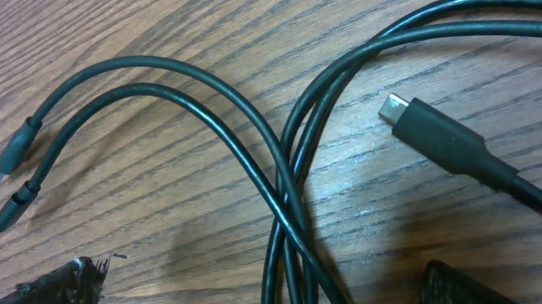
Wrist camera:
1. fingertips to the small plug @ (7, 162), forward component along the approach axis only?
64 millimeters
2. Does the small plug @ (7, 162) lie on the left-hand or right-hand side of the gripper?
left
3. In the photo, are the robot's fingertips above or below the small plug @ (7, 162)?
below
